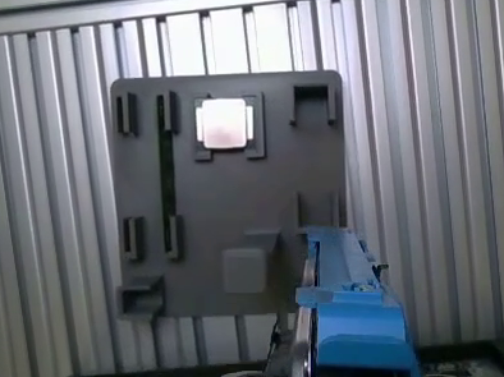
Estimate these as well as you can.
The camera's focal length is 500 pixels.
Query: If I tell someone standing where the camera is to look right of the small square silver chip at (224, 122) to find the disk, is that correct advice?
Result: yes
Query: Bucketing x into two bins where bin 0 is the right half, which does the disk fall in, column 0 or column 1?
Result: column 0
